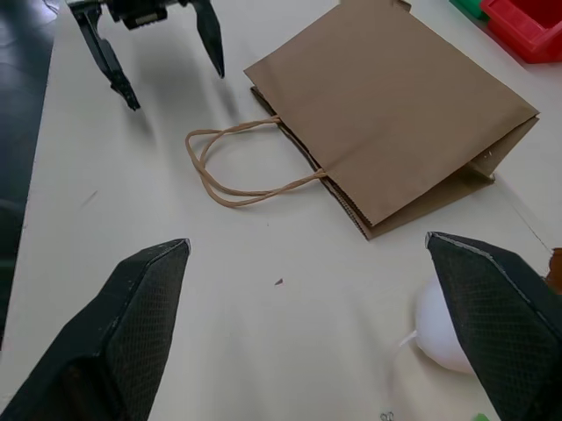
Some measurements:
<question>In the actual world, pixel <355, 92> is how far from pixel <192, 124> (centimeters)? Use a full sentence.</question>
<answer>In the real scene, pixel <355, 92> and pixel <192, 124> are separated by 14.5 cm, point to point.</answer>
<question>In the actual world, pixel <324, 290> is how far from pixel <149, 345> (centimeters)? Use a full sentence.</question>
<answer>In the real scene, pixel <324, 290> and pixel <149, 345> are separated by 17.4 cm, point to point.</answer>
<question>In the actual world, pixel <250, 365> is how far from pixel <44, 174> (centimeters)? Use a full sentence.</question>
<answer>In the real scene, pixel <250, 365> and pixel <44, 174> are separated by 21.1 cm, point to point.</answer>
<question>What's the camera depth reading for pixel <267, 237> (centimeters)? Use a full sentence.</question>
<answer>Looking through the camera, pixel <267, 237> is about 25.2 cm away.</answer>
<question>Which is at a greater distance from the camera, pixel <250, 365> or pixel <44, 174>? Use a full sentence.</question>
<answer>Comparing pixel <250, 365> with pixel <44, 174>, the object at greater depth is pixel <44, 174>.</answer>
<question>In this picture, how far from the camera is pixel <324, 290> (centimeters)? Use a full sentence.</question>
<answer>The distance from the camera to pixel <324, 290> comes out to 23.4 cm.</answer>
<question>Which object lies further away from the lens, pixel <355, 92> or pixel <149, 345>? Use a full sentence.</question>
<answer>Out of pixel <355, 92> and pixel <149, 345>, the one further from the camera is pixel <355, 92>.</answer>
